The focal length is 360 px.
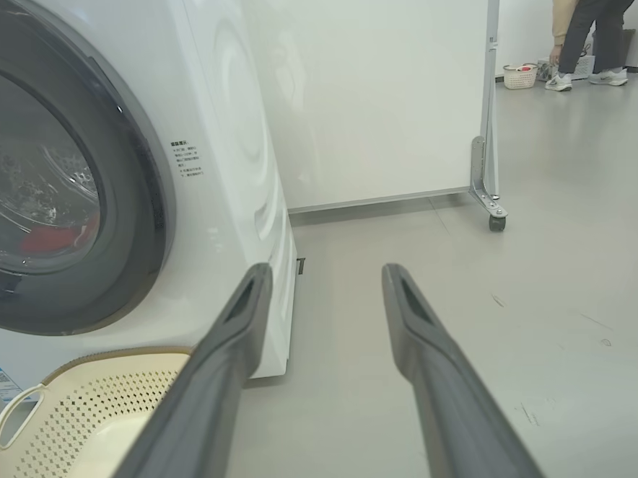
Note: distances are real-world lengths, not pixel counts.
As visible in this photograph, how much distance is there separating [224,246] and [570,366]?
0.59m

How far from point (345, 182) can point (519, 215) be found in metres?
0.51

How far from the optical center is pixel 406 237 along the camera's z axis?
1.02 metres

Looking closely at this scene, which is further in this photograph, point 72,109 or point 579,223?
point 579,223

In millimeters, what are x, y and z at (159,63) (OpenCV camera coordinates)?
(-176, -193, 400)

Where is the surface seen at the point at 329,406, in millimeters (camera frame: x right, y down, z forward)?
(16, 282, 575)

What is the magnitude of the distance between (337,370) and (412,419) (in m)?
0.16

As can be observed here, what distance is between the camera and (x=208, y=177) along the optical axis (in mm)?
455

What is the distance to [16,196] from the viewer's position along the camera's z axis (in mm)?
525

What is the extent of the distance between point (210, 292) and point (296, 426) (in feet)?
0.85

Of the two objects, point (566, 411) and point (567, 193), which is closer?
point (566, 411)

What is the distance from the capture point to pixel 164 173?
1.439 ft

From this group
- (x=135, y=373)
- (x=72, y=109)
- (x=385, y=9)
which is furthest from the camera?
(x=385, y=9)

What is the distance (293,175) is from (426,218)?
426 mm

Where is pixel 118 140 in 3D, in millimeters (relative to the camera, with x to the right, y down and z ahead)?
(-226, -110, 403)

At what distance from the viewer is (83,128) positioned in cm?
41.5

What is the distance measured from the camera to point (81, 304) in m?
0.49

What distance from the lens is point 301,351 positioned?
70.0 cm

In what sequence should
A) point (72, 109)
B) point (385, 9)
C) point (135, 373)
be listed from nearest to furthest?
point (72, 109)
point (135, 373)
point (385, 9)

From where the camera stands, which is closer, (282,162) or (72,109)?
(72,109)

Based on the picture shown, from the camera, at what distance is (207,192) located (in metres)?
0.46

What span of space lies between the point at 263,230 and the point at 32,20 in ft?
1.25

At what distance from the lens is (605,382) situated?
536mm
